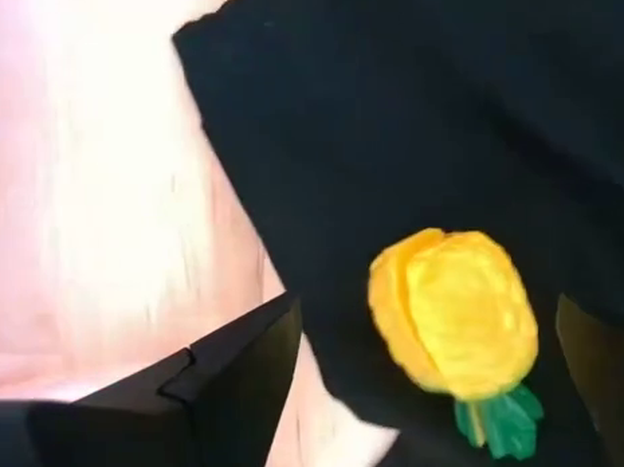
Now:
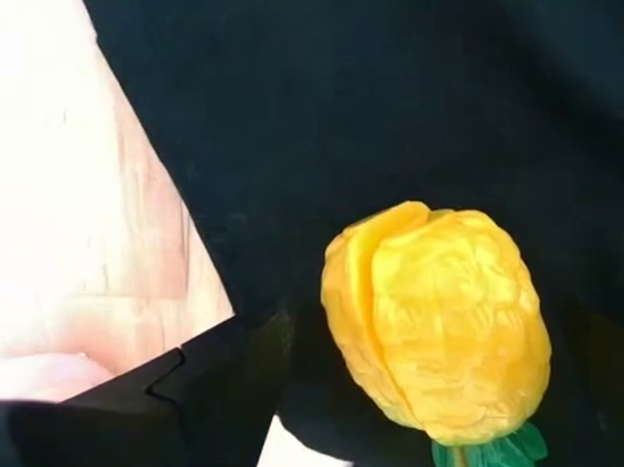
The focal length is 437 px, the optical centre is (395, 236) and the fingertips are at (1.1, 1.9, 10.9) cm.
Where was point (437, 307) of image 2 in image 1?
[454, 299]
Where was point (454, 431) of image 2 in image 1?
[470, 387]
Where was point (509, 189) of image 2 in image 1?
[502, 216]
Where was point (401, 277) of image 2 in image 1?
[427, 278]
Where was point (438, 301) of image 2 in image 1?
[454, 295]
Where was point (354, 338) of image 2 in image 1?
[394, 322]
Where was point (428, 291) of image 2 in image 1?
[447, 288]
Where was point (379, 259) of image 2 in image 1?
[410, 268]
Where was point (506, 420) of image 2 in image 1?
[507, 378]
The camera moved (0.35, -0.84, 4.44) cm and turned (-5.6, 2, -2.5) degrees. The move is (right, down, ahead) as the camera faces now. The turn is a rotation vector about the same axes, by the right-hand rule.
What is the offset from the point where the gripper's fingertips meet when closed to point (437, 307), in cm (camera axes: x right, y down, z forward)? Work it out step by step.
In image 1: (454, 299)
Lens distortion: small
Corrected for the turn = (454, 299) rotated by (5.6, -2, 2.5) degrees = (436, 258)
Shift in y = 258 - 307 = -49 px
Pixels from centre = 258 - 236 = 22 px
Depth = (focal length · move down - pixels from centre · move ahead) / shift = (437 · (-0.84) - 22 · 4.44) / (-49) = (-367.08 - 97.68) / (-49) = -464.76 / (-49) = 9.5 cm
Right of the camera = (x - centre x) · depth / focal length = (437 - 395) · 9.5 / 437 = 0.9 cm
Down from the camera = (y - centre y) · depth / focal length = (307 - 236) · 9.5 / 437 = 1.5 cm
Offset = (right, down, depth) - fingertips = (0.9, 1.5, 9.5) - (1.1, 1.9, 10.9) = (-0.2, -0.4, -1.4) cm
Would closing now pinch that exact spot? yes
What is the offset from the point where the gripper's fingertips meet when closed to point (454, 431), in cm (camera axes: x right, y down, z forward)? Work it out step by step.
In image 1: (470, 387)
Lens distortion: small
Corrected for the turn = (470, 387) rotated by (5.6, -2, 2.5) degrees = (447, 343)
Shift in y = 343 - 431 = -88 px
Pixels from centre = 343 - 236 = 107 px
Depth = (focal length · move down - pixels from centre · move ahead) / shift = (437 · (-0.84) - 107 · 4.44) / (-88) = (-367.08 - 475.08) / (-88) = -842.16 / (-88) = 9.6 cm
Right of the camera = (x - centre x) · depth / focal length = (454 - 395) · 9.6 / 437 = 1.3 cm
Down from the camera = (y - centre y) · depth / focal length = (431 - 236) · 9.6 / 437 = 4.3 cm
Offset = (right, down, depth) - fingertips = (1.3, 4.3, 9.6) - (1.1, 1.9, 10.9) = (0.2, 2.4, -1.3) cm
Would closing now pinch that exact spot? no
